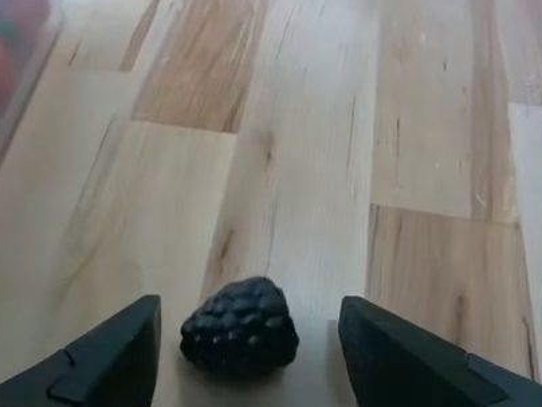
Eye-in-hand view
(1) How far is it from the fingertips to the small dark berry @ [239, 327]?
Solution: Distance is 0.013 metres.
